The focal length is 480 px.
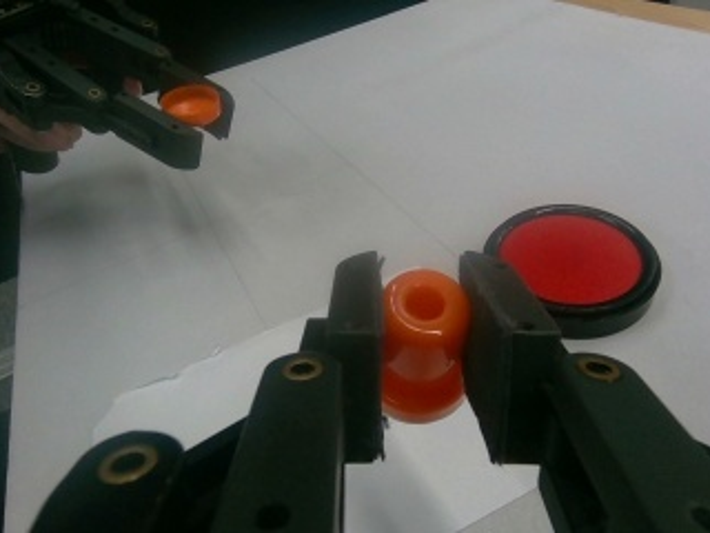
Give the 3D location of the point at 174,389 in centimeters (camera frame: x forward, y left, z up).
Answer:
(19.9, 7.3, -5.0)

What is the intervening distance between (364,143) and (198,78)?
0.118 metres

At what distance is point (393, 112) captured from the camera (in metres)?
0.346

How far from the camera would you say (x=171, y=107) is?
22.4 cm

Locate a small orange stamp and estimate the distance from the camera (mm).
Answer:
(422,338), 83 mm

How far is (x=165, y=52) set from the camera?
0.791 ft

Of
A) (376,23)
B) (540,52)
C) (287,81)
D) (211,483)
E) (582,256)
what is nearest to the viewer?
(211,483)

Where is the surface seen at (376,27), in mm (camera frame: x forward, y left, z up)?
(483, -22, 240)

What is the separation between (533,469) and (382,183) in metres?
0.180

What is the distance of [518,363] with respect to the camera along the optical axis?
0.225ft

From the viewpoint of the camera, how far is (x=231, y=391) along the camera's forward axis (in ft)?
0.633

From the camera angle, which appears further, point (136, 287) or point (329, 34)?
point (329, 34)

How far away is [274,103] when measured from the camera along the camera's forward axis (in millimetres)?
393

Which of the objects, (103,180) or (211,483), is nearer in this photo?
(211,483)

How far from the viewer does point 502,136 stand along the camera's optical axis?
0.297 meters

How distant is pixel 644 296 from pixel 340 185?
0.572 feet

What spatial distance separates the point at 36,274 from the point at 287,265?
0.149 m

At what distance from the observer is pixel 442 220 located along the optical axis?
24.8cm
